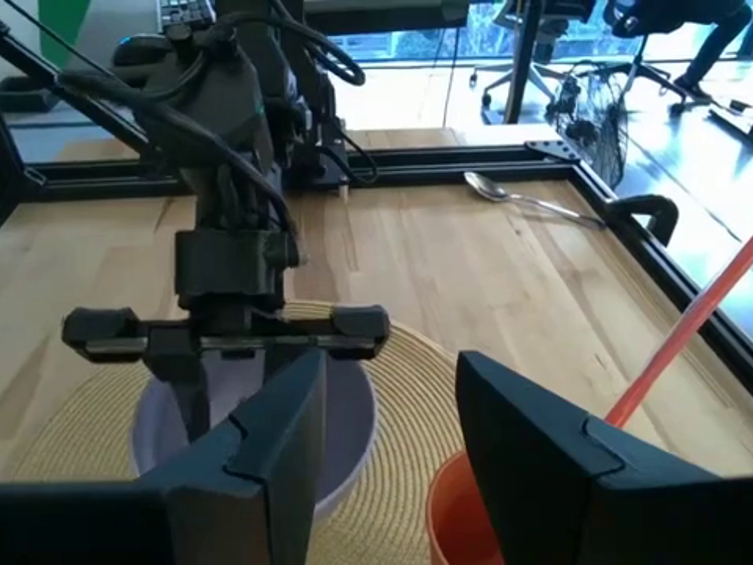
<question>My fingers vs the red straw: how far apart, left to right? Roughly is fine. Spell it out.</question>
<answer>right by thirteen centimetres</answer>
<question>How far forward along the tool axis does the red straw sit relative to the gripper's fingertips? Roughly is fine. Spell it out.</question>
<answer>ten centimetres</answer>
